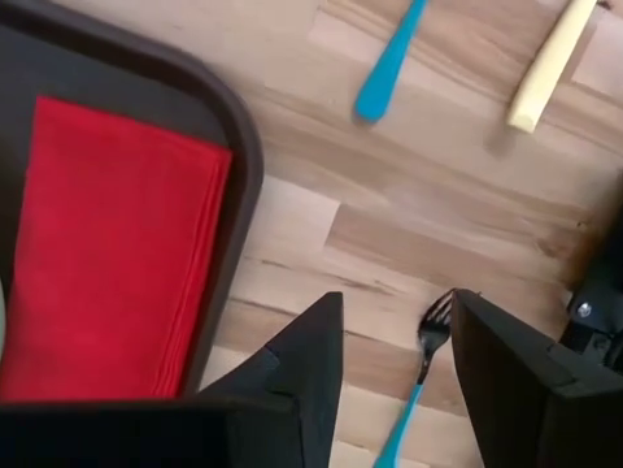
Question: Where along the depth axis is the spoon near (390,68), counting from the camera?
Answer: The depth is 261 mm.

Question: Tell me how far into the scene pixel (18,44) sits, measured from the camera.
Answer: Roughly 261 mm.

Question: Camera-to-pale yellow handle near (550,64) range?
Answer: About 252 mm.

